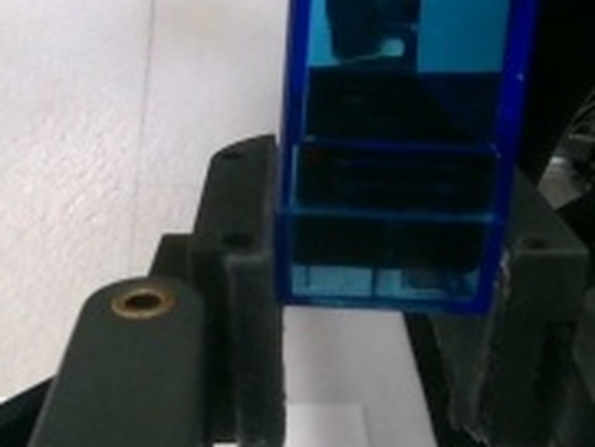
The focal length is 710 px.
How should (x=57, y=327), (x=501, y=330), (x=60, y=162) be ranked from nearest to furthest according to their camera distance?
(x=501, y=330) < (x=57, y=327) < (x=60, y=162)

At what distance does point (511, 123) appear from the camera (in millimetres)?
89

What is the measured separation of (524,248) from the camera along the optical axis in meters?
0.09

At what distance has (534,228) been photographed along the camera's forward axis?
0.303ft

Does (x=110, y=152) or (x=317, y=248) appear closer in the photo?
(x=317, y=248)

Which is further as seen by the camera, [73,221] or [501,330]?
[73,221]

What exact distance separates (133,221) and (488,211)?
0.720 ft

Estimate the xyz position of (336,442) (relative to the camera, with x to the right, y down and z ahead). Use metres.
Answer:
(0.013, 0.074, 0.236)

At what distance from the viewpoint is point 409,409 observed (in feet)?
0.83

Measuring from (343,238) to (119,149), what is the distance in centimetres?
24.4

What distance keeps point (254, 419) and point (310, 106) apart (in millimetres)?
41

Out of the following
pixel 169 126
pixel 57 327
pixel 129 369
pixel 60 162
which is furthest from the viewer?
pixel 169 126

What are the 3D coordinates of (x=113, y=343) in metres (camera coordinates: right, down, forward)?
(-0.019, 0.012, 0.072)

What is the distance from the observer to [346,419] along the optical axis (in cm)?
24.3

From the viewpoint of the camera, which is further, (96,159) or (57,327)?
(96,159)

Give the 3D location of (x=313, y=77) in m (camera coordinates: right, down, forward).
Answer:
(0.002, -0.019, 0.092)

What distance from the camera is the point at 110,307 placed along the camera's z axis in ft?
0.26

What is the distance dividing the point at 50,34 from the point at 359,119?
1.064 ft

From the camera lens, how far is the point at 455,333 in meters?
0.10

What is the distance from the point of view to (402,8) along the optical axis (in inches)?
3.49

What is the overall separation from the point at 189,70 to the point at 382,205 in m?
0.30

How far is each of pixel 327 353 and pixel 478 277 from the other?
0.18 metres

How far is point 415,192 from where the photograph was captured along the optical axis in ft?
0.30
